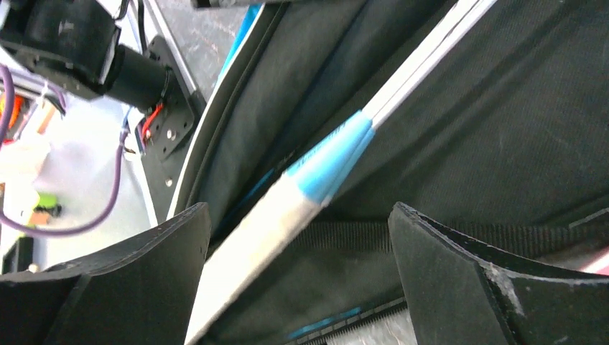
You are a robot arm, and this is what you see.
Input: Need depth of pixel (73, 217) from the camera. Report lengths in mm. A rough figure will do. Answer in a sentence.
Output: In camera coordinates, pixel (73, 217) has a depth of 464 mm.
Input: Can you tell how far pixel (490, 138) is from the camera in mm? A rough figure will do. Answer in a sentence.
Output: The range from the camera to pixel (490, 138) is 173 mm.
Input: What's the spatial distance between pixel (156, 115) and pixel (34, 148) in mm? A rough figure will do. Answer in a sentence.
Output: The 3D distance between pixel (156, 115) and pixel (34, 148) comes to 402 mm.
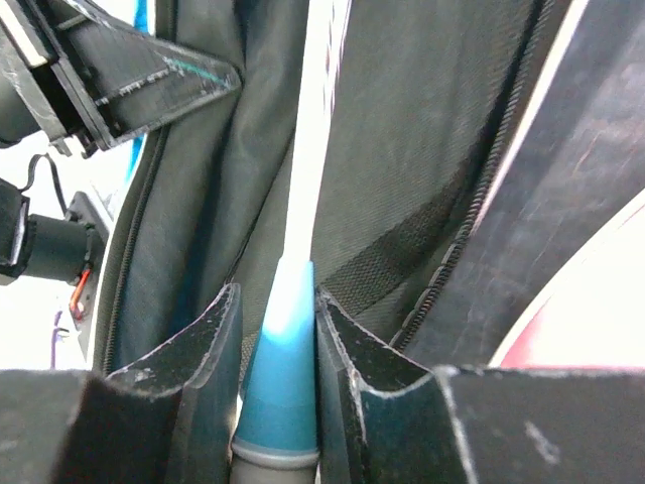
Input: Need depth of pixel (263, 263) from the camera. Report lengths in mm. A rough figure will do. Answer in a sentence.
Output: In camera coordinates, pixel (263, 263) has a depth of 260 mm.
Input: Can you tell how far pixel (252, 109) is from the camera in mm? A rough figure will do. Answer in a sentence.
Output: The range from the camera to pixel (252, 109) is 246 mm.
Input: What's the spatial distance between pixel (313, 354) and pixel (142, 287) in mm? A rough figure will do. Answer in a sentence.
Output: The 3D distance between pixel (313, 354) and pixel (142, 287) comes to 152 mm.
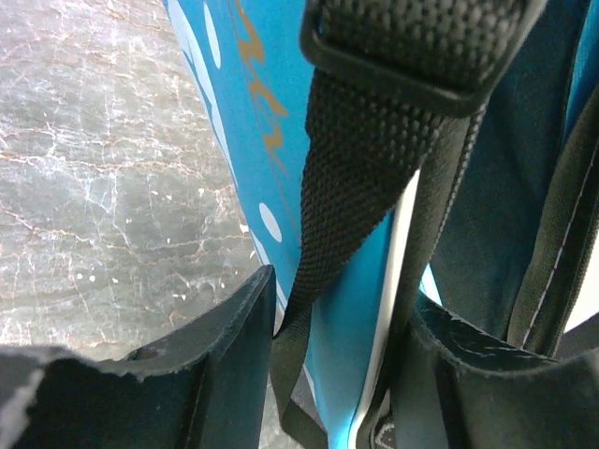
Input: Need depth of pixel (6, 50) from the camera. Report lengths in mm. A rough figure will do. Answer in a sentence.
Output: In camera coordinates, pixel (6, 50) has a depth of 274 mm.
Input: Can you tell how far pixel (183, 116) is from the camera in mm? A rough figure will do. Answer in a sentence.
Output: The range from the camera to pixel (183, 116) is 334 mm.
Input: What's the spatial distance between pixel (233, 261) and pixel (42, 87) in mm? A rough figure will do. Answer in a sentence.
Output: The 3D distance between pixel (233, 261) and pixel (42, 87) comes to 175 mm.
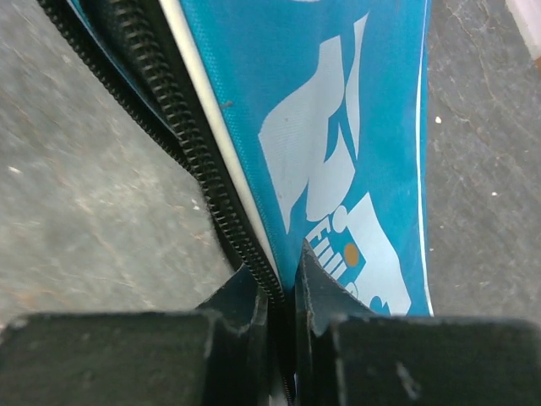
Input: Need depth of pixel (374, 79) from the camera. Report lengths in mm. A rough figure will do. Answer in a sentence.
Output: In camera coordinates, pixel (374, 79) has a depth of 166 mm.
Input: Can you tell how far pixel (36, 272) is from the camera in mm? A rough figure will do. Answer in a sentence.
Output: The range from the camera to pixel (36, 272) is 304 mm.
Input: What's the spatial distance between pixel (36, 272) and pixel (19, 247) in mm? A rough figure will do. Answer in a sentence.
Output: The 3D distance between pixel (36, 272) and pixel (19, 247) comes to 25 mm.
